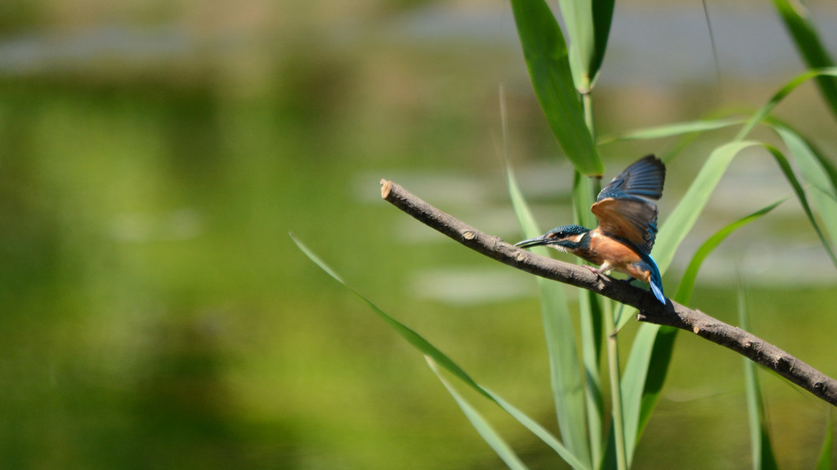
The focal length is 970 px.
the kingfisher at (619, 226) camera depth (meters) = 0.831
